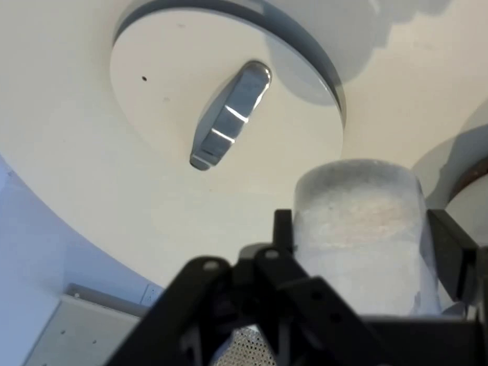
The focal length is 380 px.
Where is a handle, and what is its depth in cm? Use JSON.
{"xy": [253, 77], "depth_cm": 27.0}
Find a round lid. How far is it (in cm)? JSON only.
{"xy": [213, 109], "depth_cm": 30.9}
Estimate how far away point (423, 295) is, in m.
0.147
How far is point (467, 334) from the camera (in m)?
0.091
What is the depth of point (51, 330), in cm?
191.1
